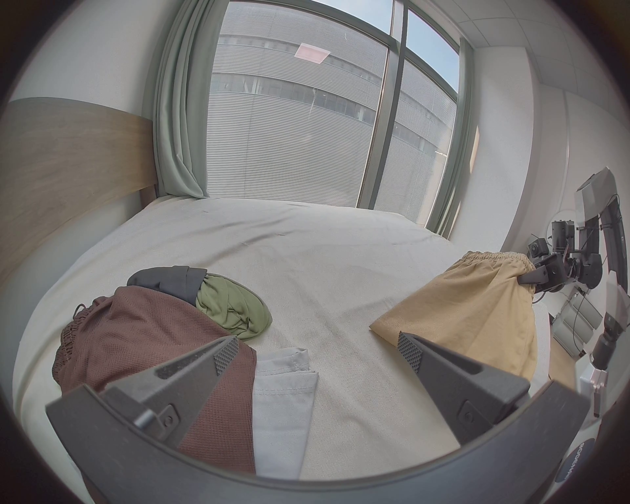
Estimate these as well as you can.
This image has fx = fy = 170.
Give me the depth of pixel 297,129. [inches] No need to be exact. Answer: around 41in
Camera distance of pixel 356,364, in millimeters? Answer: around 227mm
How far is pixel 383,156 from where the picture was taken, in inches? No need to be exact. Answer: around 49in
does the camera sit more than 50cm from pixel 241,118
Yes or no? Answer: yes
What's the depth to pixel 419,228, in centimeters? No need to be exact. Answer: around 119cm
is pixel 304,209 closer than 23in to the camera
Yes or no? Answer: no
